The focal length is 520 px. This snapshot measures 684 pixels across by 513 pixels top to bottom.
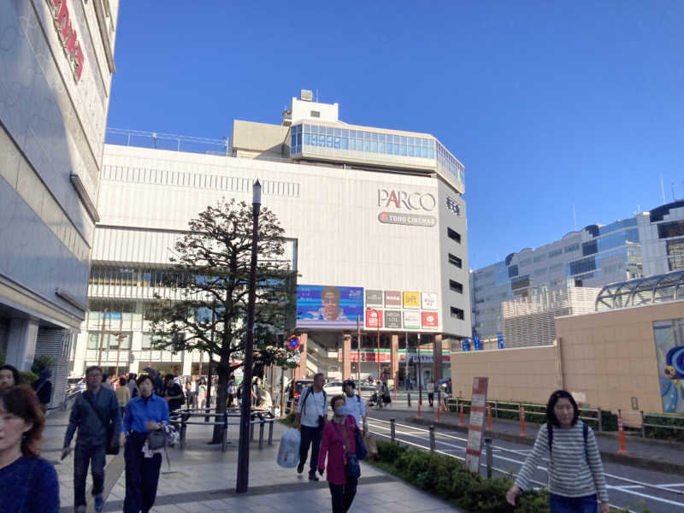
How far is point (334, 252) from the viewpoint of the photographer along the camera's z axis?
6412 centimetres

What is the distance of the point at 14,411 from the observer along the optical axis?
2422mm

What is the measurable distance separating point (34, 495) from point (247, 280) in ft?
42.1

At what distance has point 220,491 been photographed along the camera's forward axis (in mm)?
8211

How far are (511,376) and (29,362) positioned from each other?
20.2m

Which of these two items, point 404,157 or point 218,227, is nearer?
point 218,227

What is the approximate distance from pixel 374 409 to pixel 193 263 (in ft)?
64.1

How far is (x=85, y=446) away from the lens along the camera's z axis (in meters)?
6.40

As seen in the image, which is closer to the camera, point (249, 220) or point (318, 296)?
point (249, 220)

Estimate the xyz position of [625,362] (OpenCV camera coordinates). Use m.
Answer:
(9.68, 3.64, 17.72)

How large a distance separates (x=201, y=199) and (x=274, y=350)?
165 feet

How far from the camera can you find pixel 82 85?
22.0m

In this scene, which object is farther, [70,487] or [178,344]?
[178,344]

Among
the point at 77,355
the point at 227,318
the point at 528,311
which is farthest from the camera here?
the point at 77,355

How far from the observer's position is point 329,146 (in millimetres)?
69625

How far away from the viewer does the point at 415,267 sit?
66.5 m

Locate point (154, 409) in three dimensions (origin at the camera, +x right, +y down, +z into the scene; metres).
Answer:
(-2.47, 2.02, 6.82)

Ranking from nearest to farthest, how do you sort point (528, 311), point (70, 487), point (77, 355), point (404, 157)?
point (70, 487) < point (528, 311) < point (77, 355) < point (404, 157)

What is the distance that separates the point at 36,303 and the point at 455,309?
5930 cm

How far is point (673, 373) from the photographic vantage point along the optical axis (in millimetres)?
15891

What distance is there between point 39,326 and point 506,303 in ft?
78.0

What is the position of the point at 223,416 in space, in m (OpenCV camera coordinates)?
(-3.00, 4.06, 13.14)

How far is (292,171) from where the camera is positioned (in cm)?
6538
